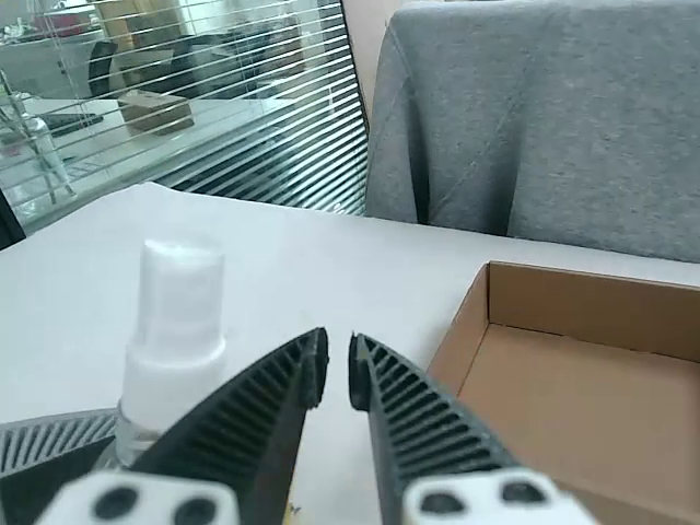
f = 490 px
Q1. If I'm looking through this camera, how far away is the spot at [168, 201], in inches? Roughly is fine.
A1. 26

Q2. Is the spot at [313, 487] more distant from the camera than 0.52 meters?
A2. No.

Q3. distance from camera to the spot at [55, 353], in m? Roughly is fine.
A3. 0.40

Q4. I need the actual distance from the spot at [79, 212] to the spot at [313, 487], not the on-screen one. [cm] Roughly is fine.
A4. 57

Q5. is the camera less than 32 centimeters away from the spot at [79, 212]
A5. No.

